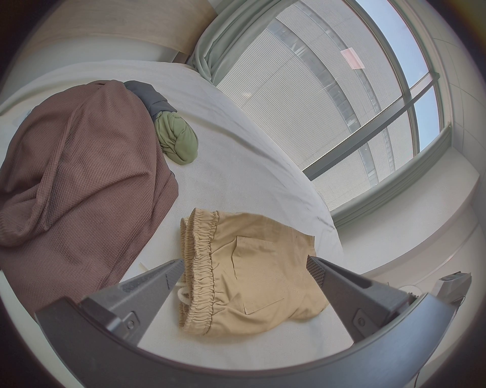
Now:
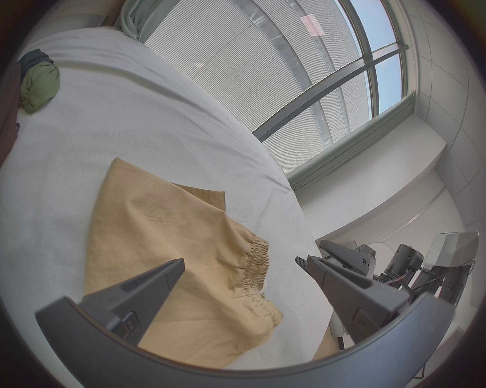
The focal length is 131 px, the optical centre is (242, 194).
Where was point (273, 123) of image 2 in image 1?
[323, 164]
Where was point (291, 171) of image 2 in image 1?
[336, 208]
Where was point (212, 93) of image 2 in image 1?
[273, 135]
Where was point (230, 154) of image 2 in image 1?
[297, 202]
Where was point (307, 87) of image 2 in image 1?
[355, 127]
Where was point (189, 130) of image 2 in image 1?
[275, 186]
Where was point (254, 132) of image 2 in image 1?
[304, 171]
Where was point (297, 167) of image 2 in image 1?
[342, 204]
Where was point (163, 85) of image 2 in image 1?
[250, 141]
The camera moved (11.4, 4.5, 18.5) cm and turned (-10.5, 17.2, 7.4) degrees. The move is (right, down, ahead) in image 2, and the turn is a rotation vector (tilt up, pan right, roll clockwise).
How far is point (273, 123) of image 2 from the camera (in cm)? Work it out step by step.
Same point in image 1: (323, 164)
Lens distortion: too large to triangulate
Depth by eye ≈ 117.8 cm
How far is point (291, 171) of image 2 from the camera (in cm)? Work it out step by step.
Same point in image 1: (336, 208)
Lens distortion: too large to triangulate
Depth by eye ≈ 169.1 cm
